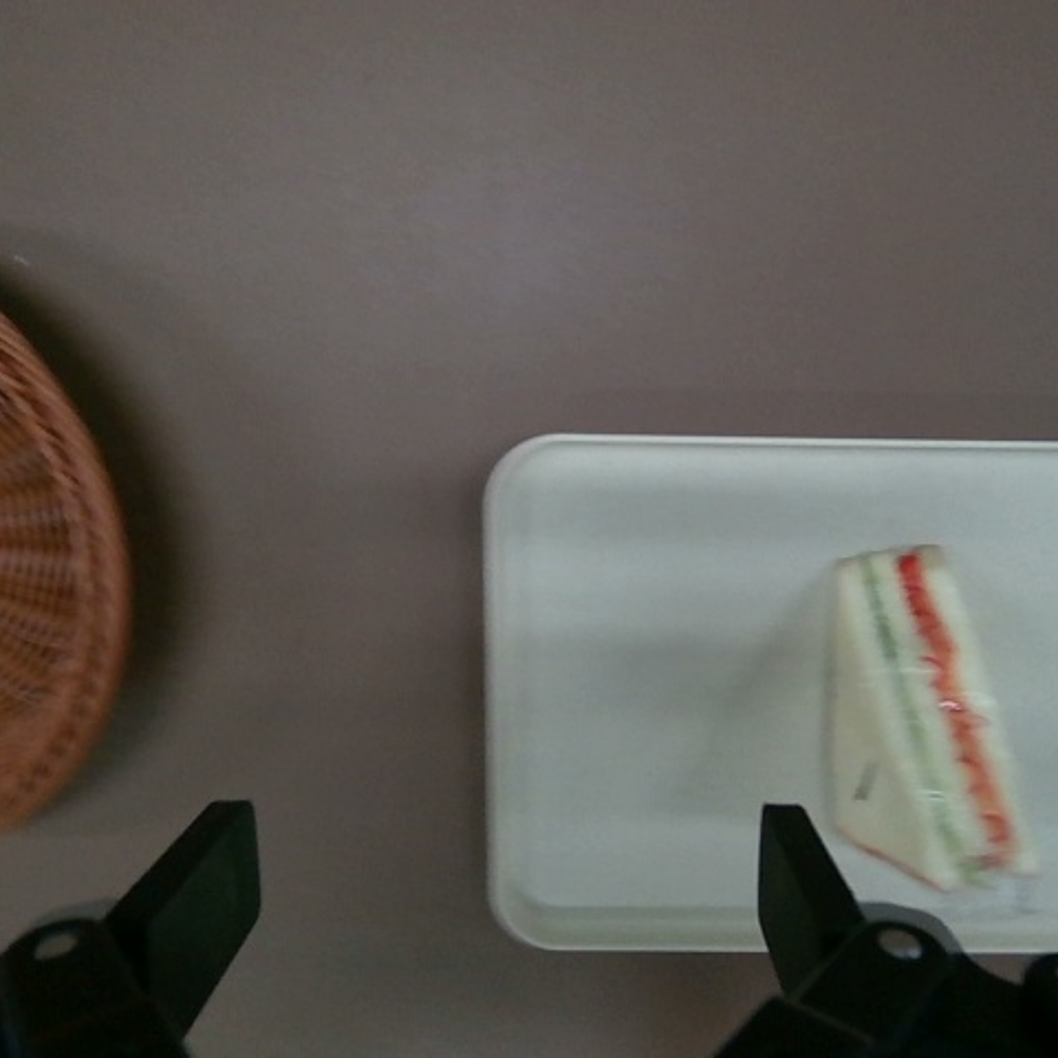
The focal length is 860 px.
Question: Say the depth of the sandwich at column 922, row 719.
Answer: 35.0 cm.

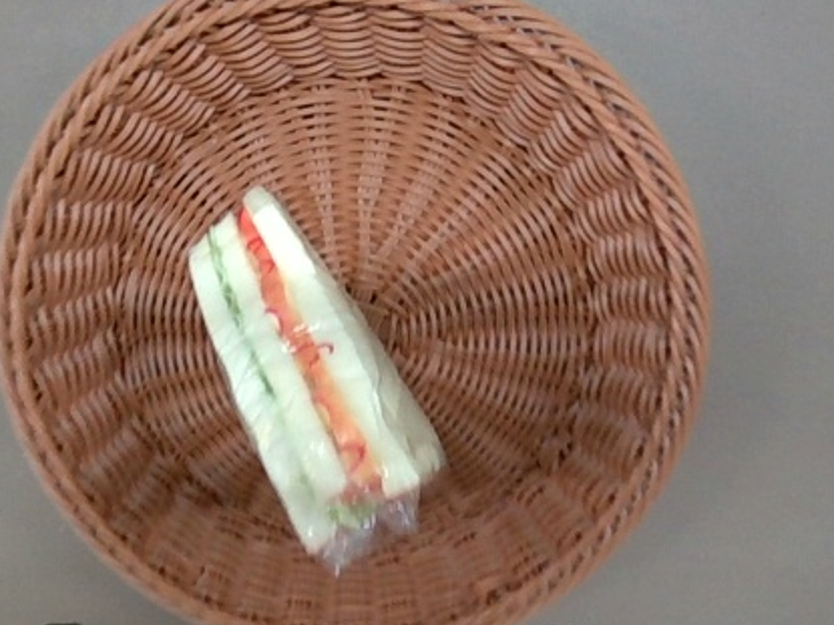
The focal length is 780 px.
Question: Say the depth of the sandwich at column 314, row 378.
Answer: 27.8 cm.

